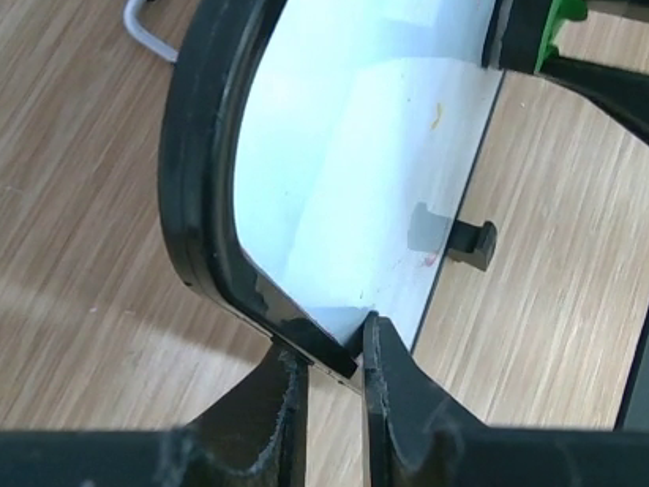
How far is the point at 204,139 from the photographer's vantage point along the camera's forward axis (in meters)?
0.06

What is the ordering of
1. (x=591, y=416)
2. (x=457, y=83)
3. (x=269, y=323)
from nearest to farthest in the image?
(x=269, y=323), (x=457, y=83), (x=591, y=416)

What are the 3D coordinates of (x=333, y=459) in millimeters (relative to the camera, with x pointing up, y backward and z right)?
(-88, -251, 4)

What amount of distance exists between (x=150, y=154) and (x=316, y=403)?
115 mm

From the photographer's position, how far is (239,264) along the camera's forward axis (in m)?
0.08

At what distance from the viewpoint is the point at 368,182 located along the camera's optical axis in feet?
0.39

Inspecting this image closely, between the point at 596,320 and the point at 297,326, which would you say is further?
the point at 596,320

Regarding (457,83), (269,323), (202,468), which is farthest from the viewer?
(457,83)

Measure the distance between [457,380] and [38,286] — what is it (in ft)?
0.60

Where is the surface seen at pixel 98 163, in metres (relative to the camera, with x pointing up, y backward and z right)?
(0.026, -0.209, -0.075)

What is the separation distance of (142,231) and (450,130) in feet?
0.36

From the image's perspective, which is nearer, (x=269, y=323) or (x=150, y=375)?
(x=269, y=323)

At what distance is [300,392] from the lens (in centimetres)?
9.9

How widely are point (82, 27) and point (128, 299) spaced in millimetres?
91

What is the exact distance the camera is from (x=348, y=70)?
0.09 meters

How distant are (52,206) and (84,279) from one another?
0.99 inches

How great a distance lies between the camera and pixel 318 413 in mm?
248

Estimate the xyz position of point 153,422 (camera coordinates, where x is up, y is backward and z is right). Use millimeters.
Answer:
(-62, -215, -59)

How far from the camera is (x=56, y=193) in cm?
20.2

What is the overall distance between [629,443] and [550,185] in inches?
12.22

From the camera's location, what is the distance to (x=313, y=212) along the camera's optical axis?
0.10m

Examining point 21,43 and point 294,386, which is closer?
point 294,386

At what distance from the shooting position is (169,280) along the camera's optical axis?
0.22 m
